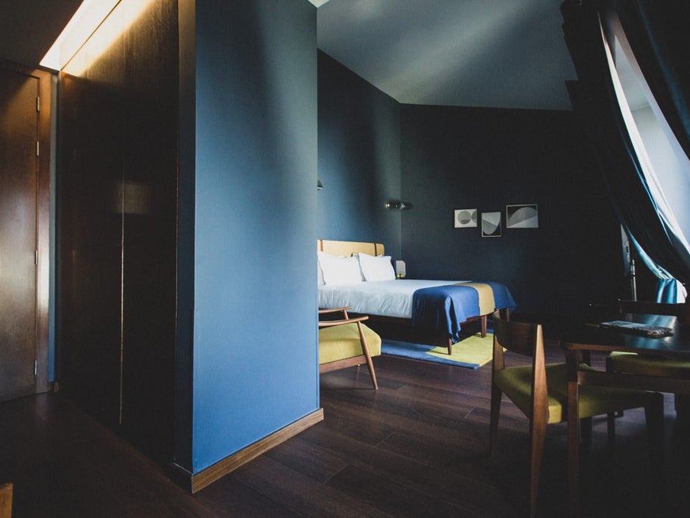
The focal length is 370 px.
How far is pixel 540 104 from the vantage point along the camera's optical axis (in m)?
5.72

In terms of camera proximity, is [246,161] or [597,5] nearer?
[246,161]

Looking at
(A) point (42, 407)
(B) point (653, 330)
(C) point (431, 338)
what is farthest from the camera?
(C) point (431, 338)

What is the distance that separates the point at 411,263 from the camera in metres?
6.88

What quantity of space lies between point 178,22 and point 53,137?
193cm

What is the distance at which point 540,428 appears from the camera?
57.0 inches

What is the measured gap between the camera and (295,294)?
223 cm

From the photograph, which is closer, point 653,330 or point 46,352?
point 653,330

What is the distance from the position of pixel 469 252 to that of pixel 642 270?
2.37 metres

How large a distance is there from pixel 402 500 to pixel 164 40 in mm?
2450

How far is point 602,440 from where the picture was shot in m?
2.06

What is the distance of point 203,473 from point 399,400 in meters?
1.44

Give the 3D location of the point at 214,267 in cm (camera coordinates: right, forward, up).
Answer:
(-62, 177, -4)

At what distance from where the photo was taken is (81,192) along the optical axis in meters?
2.71

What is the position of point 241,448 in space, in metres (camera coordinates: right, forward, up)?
(-0.52, 1.89, -0.96)

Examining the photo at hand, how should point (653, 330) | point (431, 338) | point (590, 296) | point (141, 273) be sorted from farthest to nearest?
point (590, 296)
point (431, 338)
point (141, 273)
point (653, 330)

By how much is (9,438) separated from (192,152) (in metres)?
2.04

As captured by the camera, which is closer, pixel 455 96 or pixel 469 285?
pixel 469 285

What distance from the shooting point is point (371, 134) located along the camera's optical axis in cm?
636

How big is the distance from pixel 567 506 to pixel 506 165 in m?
5.53

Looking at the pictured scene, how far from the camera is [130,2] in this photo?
7.09 feet

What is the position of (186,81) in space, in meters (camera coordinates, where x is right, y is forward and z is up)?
(-0.74, 1.76, 0.84)

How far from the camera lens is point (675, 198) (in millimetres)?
4931
